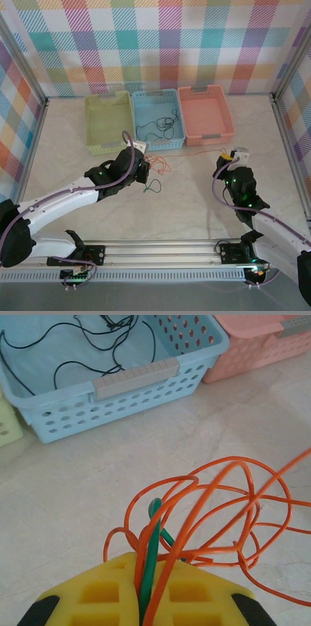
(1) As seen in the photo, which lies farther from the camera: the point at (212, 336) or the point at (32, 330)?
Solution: the point at (32, 330)
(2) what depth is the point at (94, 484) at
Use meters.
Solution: 0.257 m
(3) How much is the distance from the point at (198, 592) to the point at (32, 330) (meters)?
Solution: 0.365 m
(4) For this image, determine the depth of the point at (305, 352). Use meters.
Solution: 0.385 m
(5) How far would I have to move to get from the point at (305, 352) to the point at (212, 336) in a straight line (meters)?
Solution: 0.209 m
